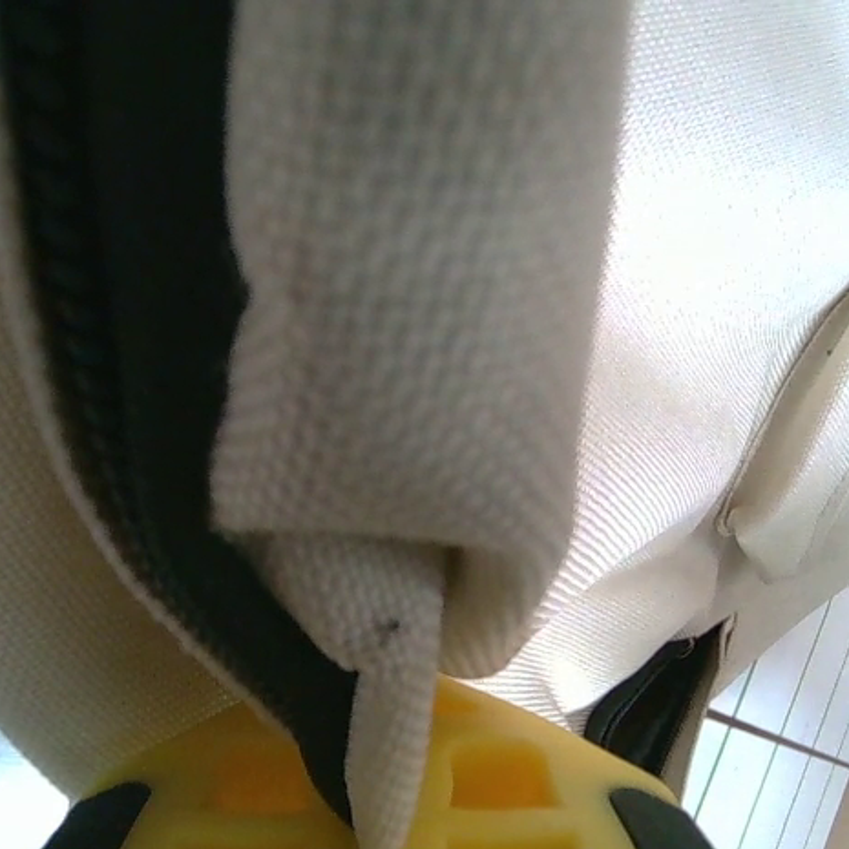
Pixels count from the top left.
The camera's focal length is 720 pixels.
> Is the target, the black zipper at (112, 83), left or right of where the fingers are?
left
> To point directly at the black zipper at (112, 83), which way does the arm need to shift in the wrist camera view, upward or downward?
up
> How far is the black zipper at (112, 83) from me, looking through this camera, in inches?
1.8 in
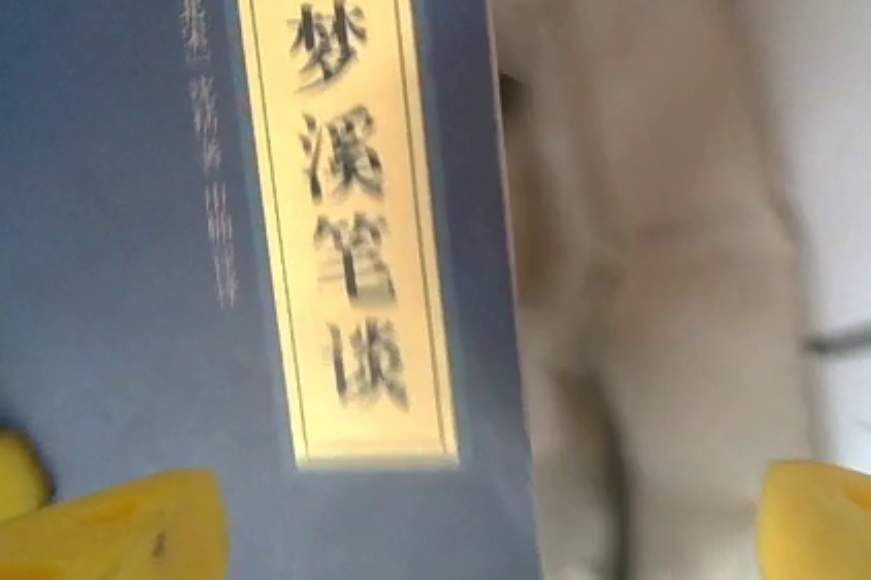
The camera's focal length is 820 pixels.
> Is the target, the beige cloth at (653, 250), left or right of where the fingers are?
right
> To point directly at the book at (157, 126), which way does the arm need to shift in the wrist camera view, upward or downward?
up
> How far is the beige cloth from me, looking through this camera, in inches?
9.4 in
